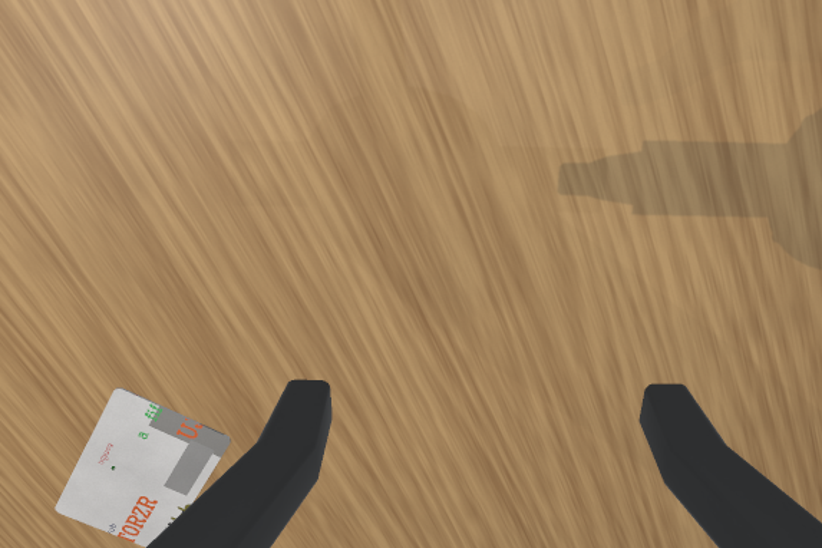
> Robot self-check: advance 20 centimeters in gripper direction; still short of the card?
no
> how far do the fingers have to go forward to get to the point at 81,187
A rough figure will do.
14 centimeters
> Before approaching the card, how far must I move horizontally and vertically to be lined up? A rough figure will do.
left by 15 centimeters, then down by 14 centimeters
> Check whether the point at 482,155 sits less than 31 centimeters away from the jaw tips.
yes
